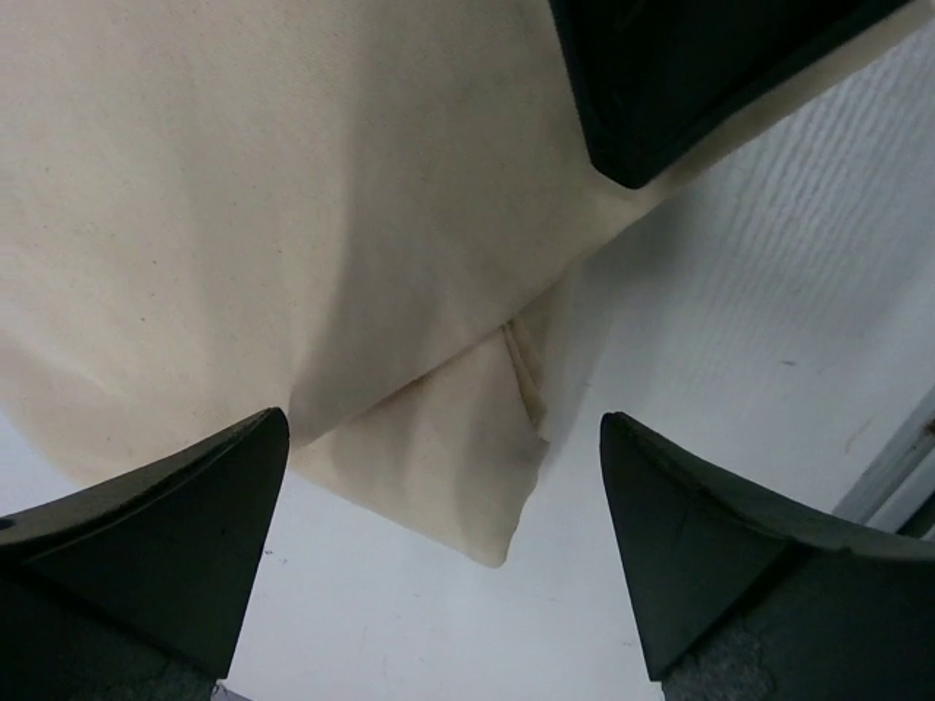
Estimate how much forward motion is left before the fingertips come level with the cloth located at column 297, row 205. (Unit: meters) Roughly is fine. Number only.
0.04
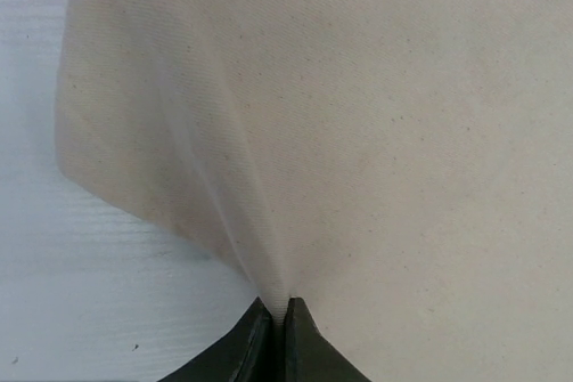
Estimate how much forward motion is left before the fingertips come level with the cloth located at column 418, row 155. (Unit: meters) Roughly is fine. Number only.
0.05
